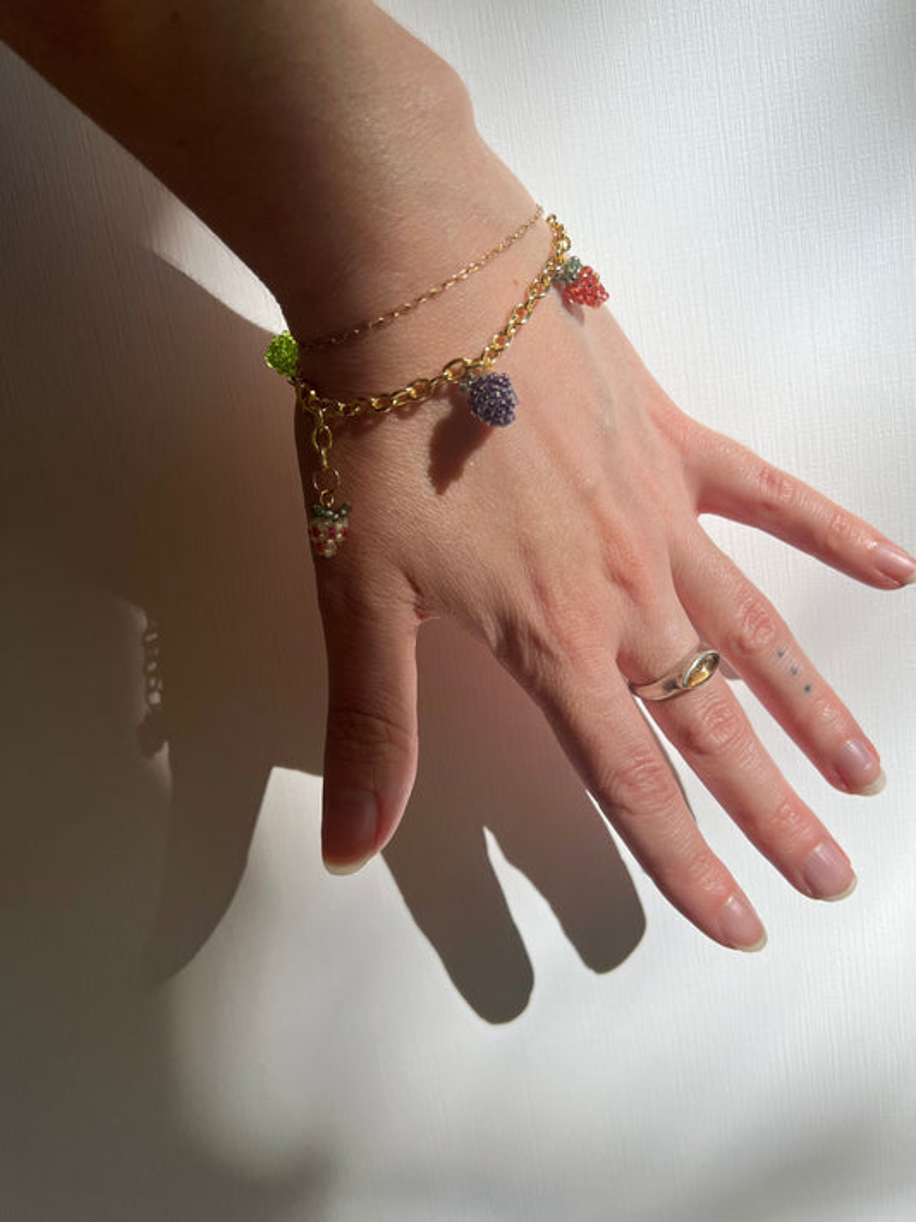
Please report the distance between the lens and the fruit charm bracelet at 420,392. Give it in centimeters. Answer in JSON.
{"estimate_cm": 27.3}

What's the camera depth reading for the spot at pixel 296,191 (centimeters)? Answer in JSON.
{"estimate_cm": 26.0}

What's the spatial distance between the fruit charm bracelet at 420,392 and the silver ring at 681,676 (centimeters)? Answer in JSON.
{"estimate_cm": 8.6}

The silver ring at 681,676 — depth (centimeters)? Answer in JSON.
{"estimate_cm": 29.5}

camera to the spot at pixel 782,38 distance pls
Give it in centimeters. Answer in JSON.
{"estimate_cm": 34.4}

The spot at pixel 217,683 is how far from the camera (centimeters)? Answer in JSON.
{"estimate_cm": 32.9}

